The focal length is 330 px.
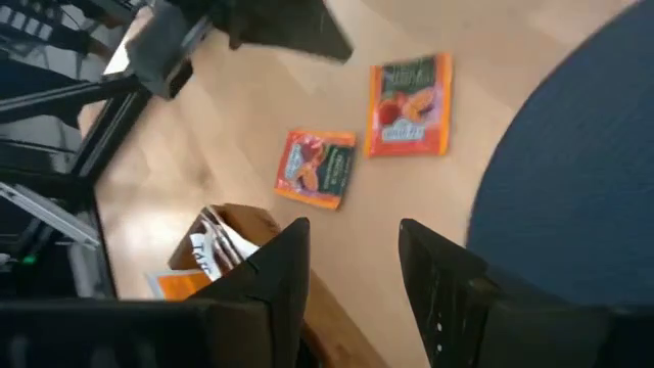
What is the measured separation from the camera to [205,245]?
249mm

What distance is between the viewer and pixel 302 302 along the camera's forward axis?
0.288 ft

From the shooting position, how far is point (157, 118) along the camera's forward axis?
46.9cm

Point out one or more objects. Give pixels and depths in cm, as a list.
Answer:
- box (329, 308): 24.4 cm
- disc (582, 194): 18.4 cm

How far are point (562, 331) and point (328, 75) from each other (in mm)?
291

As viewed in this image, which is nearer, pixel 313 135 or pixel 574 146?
pixel 574 146

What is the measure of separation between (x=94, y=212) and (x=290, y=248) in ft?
1.90

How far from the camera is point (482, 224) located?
0.21m

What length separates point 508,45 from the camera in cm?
22.2

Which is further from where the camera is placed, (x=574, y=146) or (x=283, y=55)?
(x=283, y=55)

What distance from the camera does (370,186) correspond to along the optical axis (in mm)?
262

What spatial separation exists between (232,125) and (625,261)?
345 millimetres

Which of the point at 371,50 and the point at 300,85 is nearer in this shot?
the point at 371,50

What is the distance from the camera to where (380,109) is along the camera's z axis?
26.9 centimetres

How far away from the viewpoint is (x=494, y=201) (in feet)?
0.69

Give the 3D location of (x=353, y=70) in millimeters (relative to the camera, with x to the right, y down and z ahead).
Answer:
(26, -100, 291)

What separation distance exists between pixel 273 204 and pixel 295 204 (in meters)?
0.03

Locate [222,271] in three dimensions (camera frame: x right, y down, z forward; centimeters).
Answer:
(-7.2, 6.3, 23.5)
